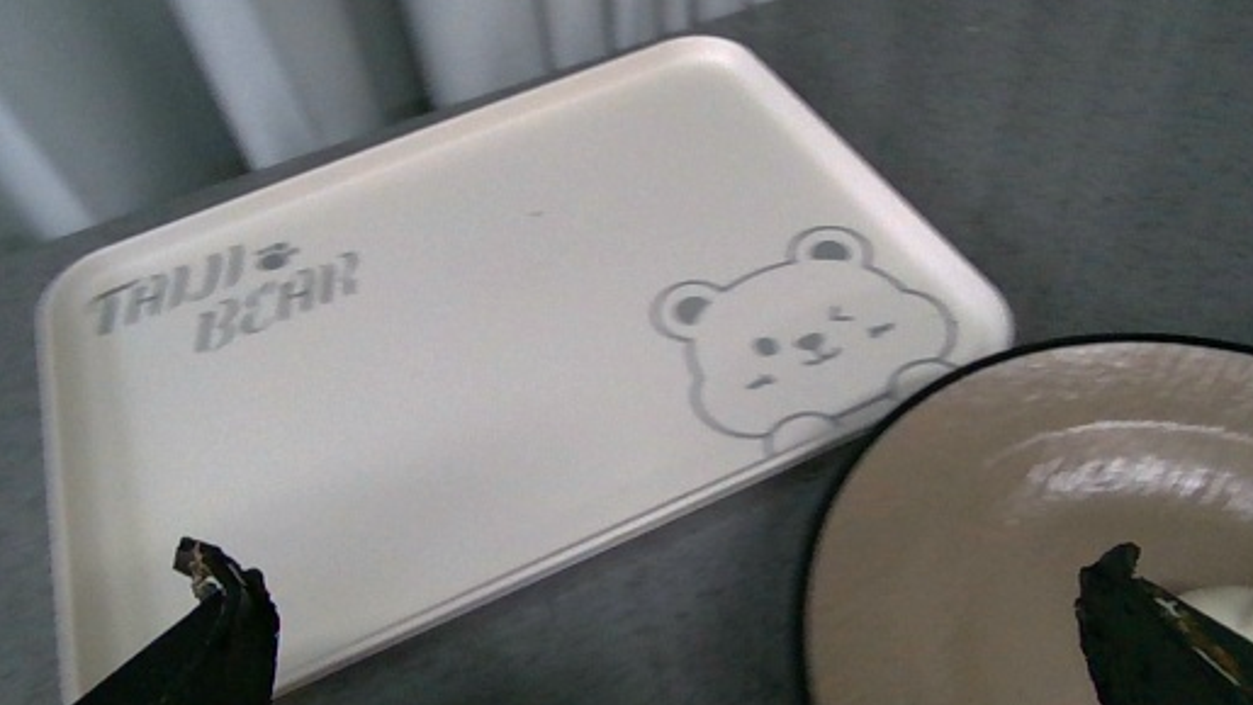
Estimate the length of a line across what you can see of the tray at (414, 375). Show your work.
Actual span ~ 38.9 cm
Edges: (51, 524), (897, 196)
Span in the image = sqrt((897 - 51)**2 + (524 - 196)**2) = 907 px
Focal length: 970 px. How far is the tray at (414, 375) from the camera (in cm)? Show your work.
Depth = focal length * actual span / span in the image = 970 * 38.9 / 907 = 41.6 cm
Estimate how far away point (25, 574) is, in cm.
38.0
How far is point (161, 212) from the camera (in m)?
0.530
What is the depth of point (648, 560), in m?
0.351
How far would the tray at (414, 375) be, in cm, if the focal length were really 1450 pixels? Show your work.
Depth = focal length * actual span / span in the image = 1450 * 38.9 / 907 = 62.2 cm
